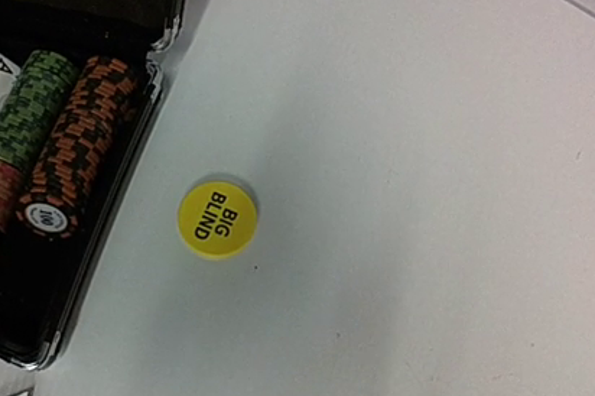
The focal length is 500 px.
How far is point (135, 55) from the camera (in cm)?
31.1
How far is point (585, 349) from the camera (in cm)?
30.1
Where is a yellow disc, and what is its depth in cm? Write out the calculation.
Pixel: (218, 218)
Edges: (178, 219), (256, 219)
Apparent size = 256 - 178 = 78 px
True size ≈ 4.9 cm
Distance from the camera = focal length * true size / apparent size = 500 * 4.9 / 78 = 31.4 cm
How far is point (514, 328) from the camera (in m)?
0.305
